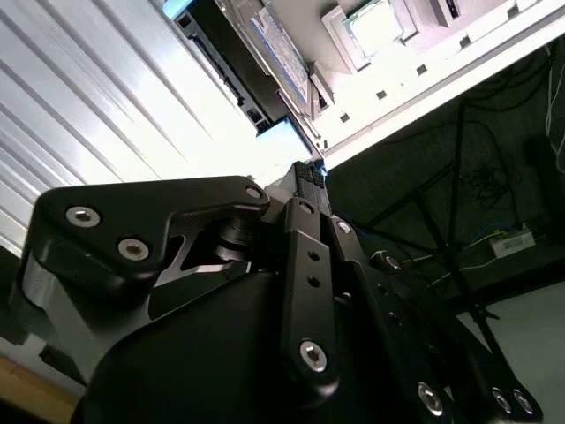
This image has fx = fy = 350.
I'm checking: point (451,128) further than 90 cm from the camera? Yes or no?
yes
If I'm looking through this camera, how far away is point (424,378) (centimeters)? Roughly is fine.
7
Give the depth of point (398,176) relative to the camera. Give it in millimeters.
1294
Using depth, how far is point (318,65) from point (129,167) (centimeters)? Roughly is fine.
23
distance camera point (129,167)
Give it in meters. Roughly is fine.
0.38
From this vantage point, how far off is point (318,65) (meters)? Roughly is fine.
0.31
